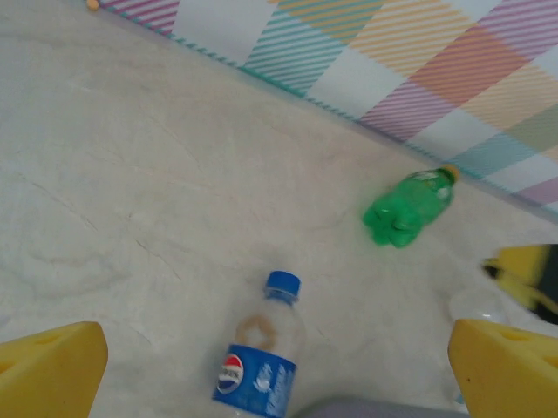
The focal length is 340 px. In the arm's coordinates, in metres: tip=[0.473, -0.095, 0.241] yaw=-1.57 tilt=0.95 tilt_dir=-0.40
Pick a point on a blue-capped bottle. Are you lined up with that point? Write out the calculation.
Blue-capped bottle: pixel (256, 376)
Spot straight below the gripper: (146, 347)
Error right in the image ≈ 0.070 m
Error up in the image ≈ -0.020 m
Image right, in the arm's axes = (cos(yaw), sin(yaw)) = (cos(-1.57), sin(-1.57)) = (0.001, -1.000)
Image up, in the arm's axes = (-sin(yaw), cos(yaw)) = (1.000, 0.001)
Move = error right × image right + error up × image up = 0.070 × (0.001, -1.000) + (-0.020) × (1.000, 0.001) = (-0.020, -0.070) m
Target = tip + move = (0.473, -0.095) + (-0.020, -0.070) = (0.453, -0.165) m
Length of the move = √((-0.020)² + (-0.070)²) = 0.073 m
Lined up (within 0.02 m)? 0.073 ≥ 0.02, so no
